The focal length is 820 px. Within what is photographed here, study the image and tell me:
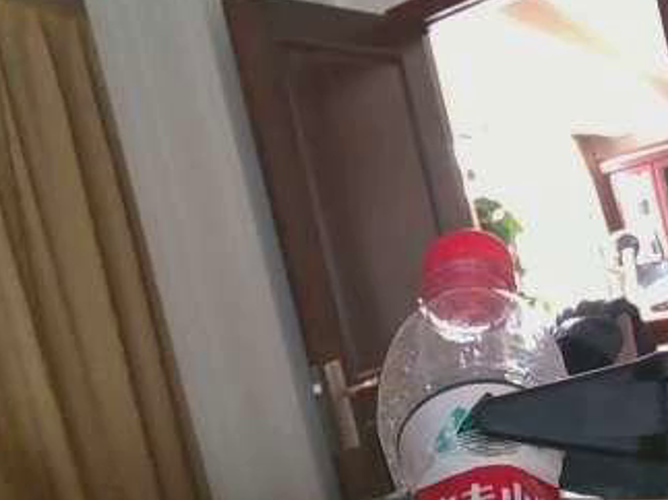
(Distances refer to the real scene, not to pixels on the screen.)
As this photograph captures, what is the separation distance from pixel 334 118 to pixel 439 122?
1.612 ft

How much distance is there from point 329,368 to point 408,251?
515 mm

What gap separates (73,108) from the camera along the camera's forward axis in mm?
2955

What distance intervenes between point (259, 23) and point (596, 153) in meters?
1.180

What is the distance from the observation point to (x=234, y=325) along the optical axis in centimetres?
233.0

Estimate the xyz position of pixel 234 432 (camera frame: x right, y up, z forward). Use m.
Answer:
(-0.281, -0.528, 2.359)

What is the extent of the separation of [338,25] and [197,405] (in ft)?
3.921

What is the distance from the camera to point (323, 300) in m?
2.212

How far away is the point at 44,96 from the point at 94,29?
438 mm

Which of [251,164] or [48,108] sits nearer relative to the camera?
[251,164]

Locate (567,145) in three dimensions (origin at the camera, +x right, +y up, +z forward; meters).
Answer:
(0.799, 0.358, 2.748)

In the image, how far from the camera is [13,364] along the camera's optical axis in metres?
2.510

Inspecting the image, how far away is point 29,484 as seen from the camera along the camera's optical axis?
2.450 metres

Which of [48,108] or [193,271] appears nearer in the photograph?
[193,271]

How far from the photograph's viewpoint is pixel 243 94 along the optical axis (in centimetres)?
222.3

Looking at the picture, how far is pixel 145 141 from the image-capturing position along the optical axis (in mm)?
2470

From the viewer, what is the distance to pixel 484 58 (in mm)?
2816

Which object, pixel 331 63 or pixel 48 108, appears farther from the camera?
pixel 48 108

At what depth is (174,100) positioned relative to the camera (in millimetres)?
2397

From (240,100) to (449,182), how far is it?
29.69 inches

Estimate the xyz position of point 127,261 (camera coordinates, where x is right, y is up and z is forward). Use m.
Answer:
(-0.702, -0.046, 2.931)
